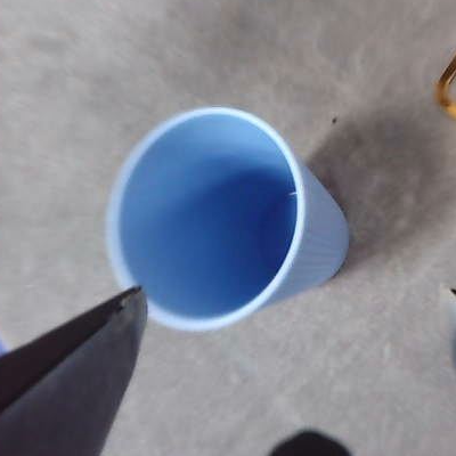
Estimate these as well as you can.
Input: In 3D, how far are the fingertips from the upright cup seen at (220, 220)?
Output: Estimated at 15.1 centimeters.
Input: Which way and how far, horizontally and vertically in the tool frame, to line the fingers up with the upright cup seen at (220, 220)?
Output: Go 4.4 centimeters to the left and 3.4 centimeters down.
